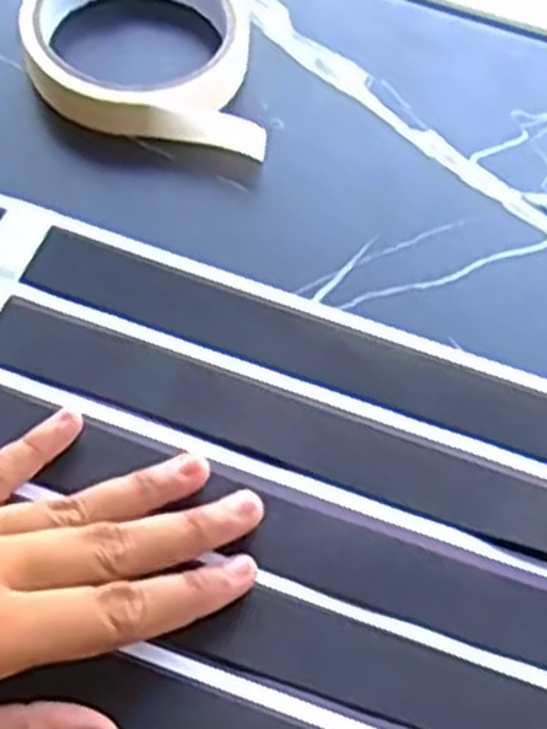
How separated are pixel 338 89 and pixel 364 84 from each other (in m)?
0.012

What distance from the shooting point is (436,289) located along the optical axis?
0.382m

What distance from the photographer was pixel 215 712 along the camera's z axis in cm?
29.2

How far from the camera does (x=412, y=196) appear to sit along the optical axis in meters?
0.405

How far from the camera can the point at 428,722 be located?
29.9 centimetres

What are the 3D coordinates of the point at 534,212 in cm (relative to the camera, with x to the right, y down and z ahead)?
(10.4, -6.0, 40.4)

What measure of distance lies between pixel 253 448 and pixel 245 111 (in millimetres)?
156

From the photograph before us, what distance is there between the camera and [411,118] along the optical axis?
1.393 feet

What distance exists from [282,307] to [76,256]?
80 millimetres

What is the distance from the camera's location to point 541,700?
11.84 inches

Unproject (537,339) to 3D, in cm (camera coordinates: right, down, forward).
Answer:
(9.8, -0.9, 37.3)

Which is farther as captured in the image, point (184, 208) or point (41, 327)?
point (184, 208)

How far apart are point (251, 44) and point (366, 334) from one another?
0.146m

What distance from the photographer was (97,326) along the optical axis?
1.196 ft

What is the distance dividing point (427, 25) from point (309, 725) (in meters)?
0.308

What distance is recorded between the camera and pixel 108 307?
375 mm

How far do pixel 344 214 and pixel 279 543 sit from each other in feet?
0.467

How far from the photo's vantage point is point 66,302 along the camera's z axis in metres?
0.368

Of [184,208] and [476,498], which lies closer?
[476,498]

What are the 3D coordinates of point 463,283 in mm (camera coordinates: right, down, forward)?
(72, -30, 384)
